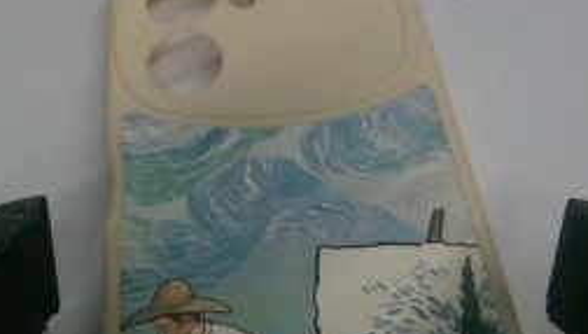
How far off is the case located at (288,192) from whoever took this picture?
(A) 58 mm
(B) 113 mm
B
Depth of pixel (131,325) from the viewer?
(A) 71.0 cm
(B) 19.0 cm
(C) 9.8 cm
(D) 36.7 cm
C
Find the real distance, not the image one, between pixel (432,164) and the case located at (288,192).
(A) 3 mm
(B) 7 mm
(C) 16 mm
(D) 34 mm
D
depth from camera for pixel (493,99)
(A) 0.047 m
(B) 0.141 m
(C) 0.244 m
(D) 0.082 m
B
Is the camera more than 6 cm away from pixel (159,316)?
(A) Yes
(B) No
A
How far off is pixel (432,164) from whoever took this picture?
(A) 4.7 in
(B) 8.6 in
A
